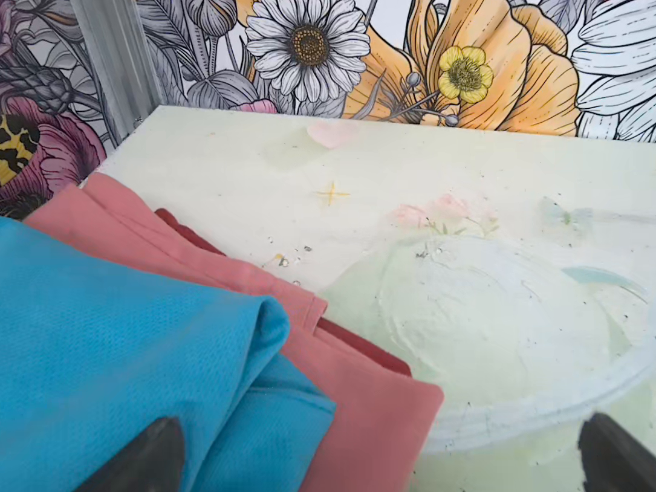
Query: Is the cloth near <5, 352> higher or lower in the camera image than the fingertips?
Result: Higher.
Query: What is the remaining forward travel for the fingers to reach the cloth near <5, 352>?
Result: 0.036 m.
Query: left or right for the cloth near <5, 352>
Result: Left.
